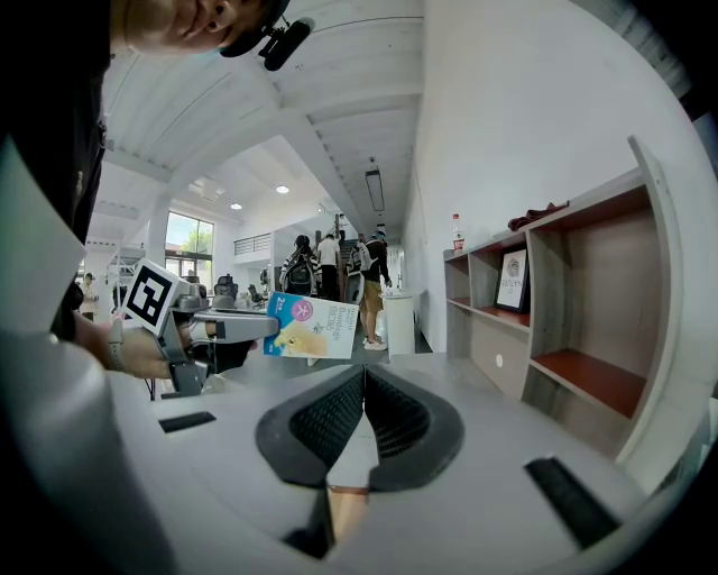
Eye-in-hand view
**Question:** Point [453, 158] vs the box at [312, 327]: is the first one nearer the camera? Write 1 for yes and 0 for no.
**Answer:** 0

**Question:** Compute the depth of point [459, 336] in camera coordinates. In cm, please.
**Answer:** Roughly 86.0 cm.

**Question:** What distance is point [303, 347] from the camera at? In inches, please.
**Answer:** Roughly 8.5 in.

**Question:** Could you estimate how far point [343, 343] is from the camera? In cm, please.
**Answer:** Roughly 24.6 cm.

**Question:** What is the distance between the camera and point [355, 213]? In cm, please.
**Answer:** Roughly 389.7 cm.

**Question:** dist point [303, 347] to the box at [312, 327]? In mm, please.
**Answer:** Roughly 30 mm.

